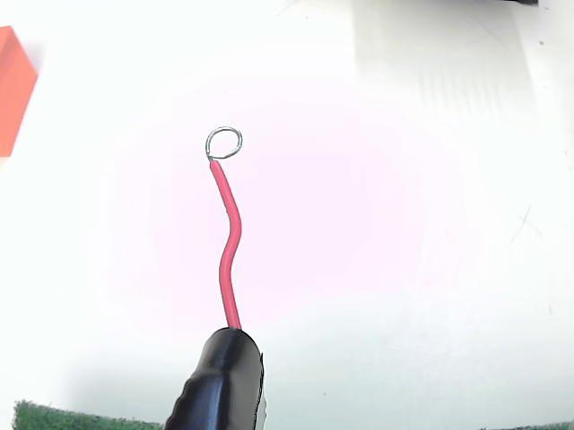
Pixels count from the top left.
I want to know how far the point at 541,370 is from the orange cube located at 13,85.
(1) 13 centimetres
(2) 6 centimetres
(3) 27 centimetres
3
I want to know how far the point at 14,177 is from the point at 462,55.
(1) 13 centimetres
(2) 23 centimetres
2
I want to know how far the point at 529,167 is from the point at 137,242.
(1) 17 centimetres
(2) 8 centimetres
1
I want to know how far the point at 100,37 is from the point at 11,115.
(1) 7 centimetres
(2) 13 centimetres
1
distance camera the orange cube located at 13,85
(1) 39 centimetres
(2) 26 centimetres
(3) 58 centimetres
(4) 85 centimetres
2
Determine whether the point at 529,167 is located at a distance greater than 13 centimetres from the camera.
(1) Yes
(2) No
1
